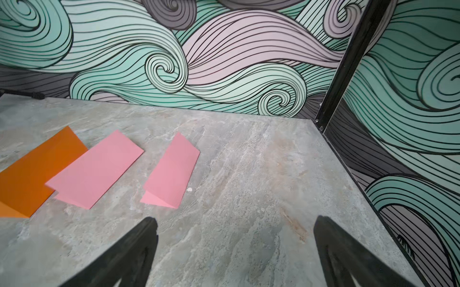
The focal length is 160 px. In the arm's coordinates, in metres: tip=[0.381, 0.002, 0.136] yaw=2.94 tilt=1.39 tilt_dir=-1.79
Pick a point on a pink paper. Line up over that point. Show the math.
Pink paper: at (85, 179)
Spot straight below the gripper: below the image
Gap right in the image ≈ -0.226 m
Gap up in the image ≈ 0.120 m
Image right, in the arm's axes = (cos(yaw), sin(yaw)) = (cos(2.94), sin(2.94)) = (-0.980, 0.200)
Image up, in the arm's axes = (-sin(yaw), cos(yaw)) = (-0.200, -0.980)
Move = gap right · image right + gap up · image up = -0.226 · (-0.980, 0.200) + 0.120 · (-0.200, -0.980) = (0.197, -0.163) m
Target = tip + move = (0.381, 0.002) + (0.197, -0.163) = (0.578, -0.161) m
Length of the move = √(0.197² + (-0.163)²) = 0.256 m
Lined up before the move (within 0.02 m)? 0.256 ≥ 0.02, so no
